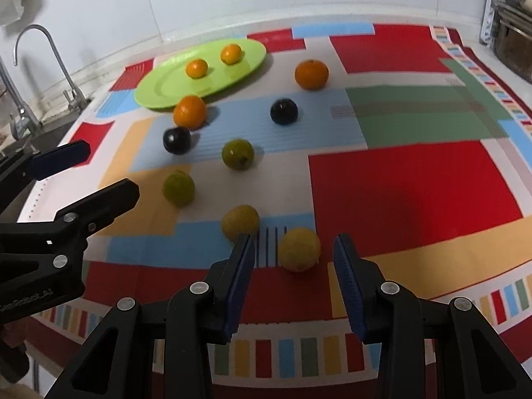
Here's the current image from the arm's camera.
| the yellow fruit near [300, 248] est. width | 1.0 in. |
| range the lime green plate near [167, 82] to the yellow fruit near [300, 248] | 14.1 in. |
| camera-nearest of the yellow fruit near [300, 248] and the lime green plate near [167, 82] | The yellow fruit. |
